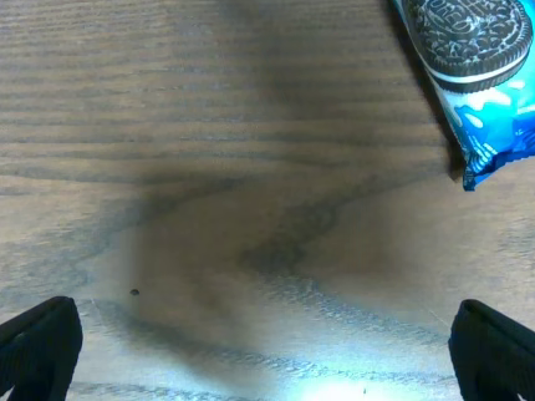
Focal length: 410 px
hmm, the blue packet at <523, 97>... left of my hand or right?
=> right
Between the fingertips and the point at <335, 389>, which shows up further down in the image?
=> the point at <335, 389>
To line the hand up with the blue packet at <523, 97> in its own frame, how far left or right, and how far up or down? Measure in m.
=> 0.084 meters right, 0.039 meters up
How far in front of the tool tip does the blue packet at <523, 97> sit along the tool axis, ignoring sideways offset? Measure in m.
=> about 0.055 meters
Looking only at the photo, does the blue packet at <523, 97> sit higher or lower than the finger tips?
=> higher
